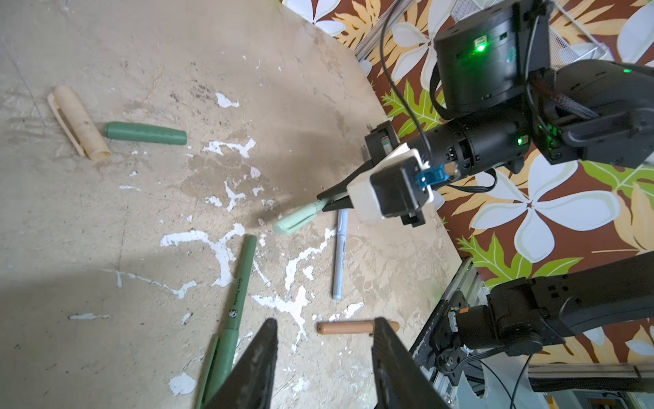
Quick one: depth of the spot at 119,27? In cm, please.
~23.7cm
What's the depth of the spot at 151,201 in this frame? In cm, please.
~19.1cm
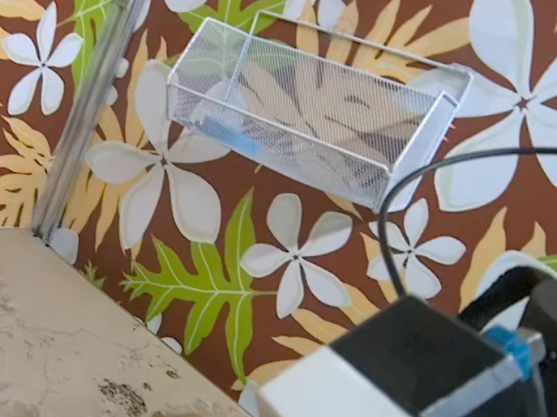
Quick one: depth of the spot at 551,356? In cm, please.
~19.2cm
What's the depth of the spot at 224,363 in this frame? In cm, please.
~76.5cm
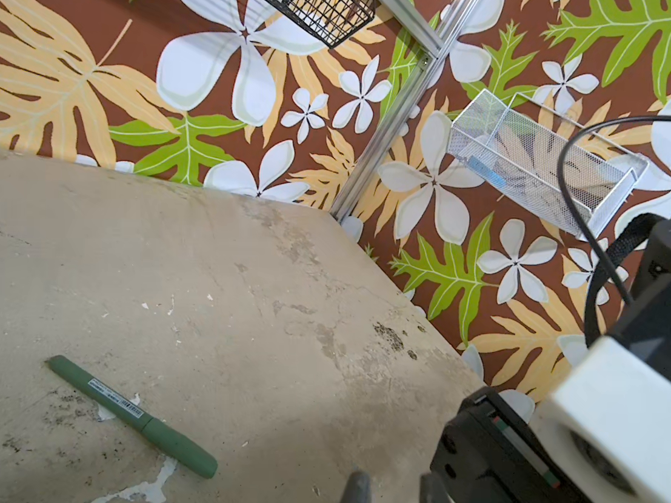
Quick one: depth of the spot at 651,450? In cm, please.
~6.9cm
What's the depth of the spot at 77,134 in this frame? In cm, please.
~56.4cm
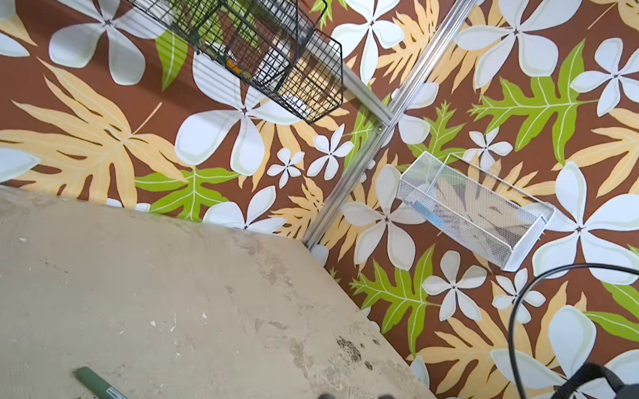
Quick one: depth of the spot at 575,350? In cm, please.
~57.9cm
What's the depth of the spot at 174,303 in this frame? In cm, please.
~46.8cm
